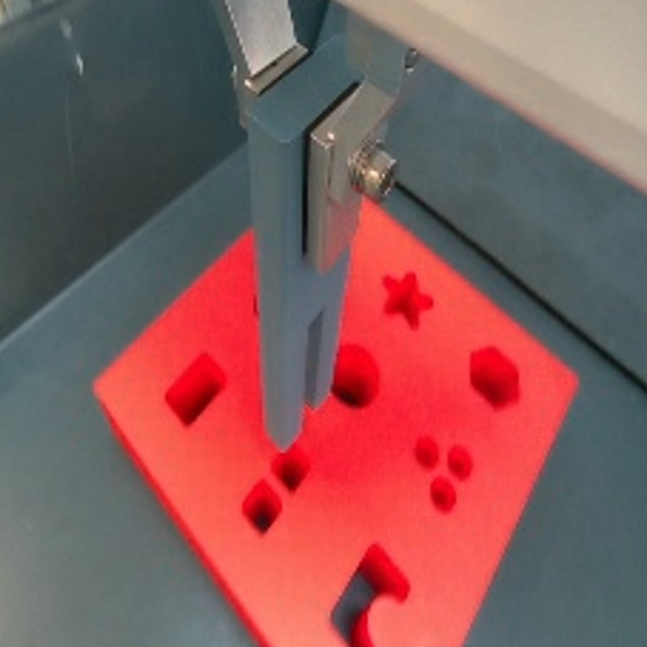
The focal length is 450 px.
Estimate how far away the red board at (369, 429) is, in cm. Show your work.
Real size: about 23.4 cm
Opposite edges: (220, 579), (494, 305)
Size in the image = sqrt((494 - 220)^2 + (579 - 305)^2) = 387 px
Depth = focal length * real size / size in the image = 450 * 23.4 / 387 = 27.2 cm
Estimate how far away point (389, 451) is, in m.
0.270
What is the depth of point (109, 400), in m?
0.277
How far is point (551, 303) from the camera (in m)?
0.383
